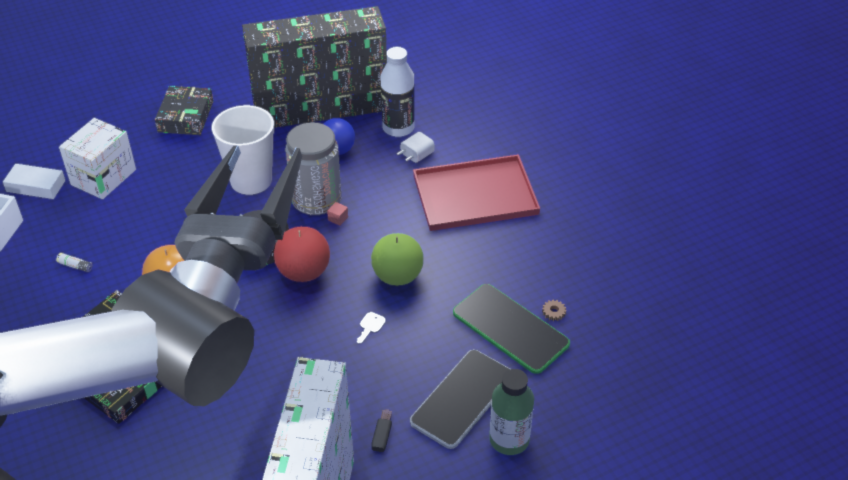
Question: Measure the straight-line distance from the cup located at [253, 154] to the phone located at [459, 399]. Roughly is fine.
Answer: Roughly 48 centimeters in a straight line.

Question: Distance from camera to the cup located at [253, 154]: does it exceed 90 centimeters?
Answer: yes

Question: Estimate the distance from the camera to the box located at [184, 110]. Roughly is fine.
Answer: The depth is 179 centimeters.

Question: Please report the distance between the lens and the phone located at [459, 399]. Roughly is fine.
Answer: It's roughly 142 centimeters from the lens.

